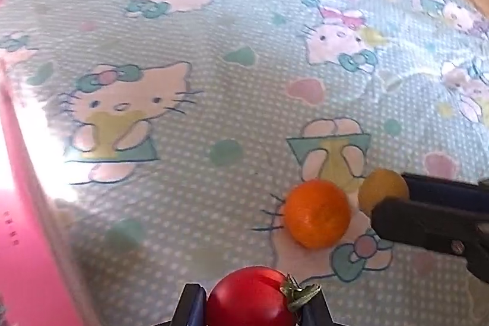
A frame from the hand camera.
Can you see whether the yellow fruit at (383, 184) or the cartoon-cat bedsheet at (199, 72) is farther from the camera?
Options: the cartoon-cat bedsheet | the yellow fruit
the cartoon-cat bedsheet
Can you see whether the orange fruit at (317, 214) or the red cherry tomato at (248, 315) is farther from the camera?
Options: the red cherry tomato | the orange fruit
the orange fruit
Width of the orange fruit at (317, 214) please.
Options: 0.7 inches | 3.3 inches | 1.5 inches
1.5 inches
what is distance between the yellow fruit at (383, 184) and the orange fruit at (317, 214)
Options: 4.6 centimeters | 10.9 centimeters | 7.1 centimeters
4.6 centimeters
